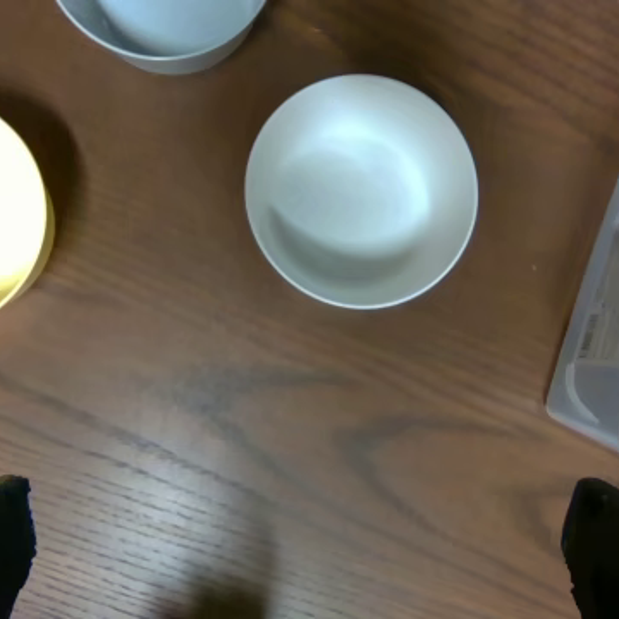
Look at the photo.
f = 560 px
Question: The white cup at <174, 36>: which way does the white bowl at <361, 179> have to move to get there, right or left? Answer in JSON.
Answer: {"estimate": "left"}

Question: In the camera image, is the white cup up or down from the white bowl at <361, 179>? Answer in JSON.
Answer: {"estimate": "up"}

